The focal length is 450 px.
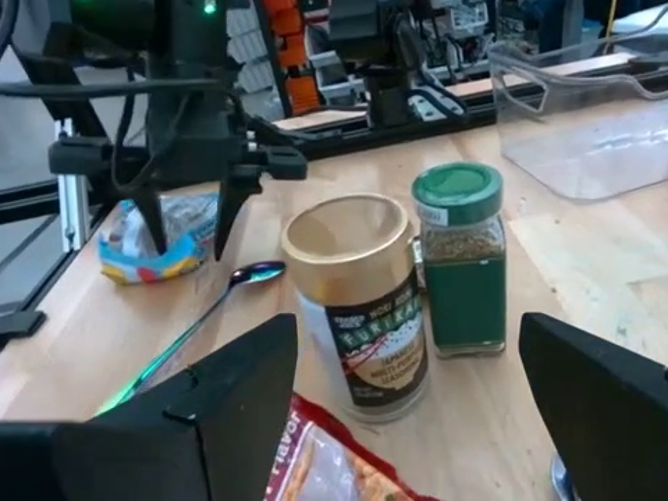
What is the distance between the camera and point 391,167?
498 millimetres

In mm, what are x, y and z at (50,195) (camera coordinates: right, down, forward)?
(-363, -71, 599)

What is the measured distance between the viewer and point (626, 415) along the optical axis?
6.6 centimetres

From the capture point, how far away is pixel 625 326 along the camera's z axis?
253 millimetres

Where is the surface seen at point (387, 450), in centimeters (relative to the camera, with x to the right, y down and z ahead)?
(2.8, 10.2, 22.7)

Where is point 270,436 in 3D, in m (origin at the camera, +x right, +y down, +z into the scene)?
(-0.012, 0.036, 0.088)

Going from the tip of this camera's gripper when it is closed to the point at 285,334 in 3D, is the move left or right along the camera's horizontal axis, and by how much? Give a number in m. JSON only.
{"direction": "left", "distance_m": 0.028}

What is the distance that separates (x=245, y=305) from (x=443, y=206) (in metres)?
0.197

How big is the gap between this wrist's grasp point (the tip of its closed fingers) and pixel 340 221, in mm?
110

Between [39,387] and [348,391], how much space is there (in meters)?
0.235

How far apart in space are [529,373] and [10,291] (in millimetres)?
2573

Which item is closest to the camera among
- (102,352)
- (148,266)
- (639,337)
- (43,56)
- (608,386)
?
(608,386)

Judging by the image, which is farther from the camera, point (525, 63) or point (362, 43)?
point (362, 43)

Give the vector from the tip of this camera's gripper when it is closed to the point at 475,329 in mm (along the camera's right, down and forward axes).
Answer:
(61, 25, 139)

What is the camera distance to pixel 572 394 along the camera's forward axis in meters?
0.081

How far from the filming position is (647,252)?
0.981 ft

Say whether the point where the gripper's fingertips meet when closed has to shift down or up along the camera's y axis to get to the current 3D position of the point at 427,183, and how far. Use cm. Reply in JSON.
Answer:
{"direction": "up", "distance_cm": 5.3}

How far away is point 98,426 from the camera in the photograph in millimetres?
42

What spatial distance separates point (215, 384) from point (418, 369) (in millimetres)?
176

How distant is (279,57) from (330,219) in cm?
251.7

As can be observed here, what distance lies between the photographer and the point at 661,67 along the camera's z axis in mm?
524

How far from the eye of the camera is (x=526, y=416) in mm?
223

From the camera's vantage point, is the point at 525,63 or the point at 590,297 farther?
the point at 525,63

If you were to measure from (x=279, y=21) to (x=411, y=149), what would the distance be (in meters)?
2.160

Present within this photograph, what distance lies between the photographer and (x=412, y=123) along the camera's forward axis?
537 millimetres

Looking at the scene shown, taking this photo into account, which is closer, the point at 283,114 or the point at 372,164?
the point at 372,164

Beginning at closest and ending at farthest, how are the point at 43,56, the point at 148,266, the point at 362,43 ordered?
the point at 43,56, the point at 148,266, the point at 362,43
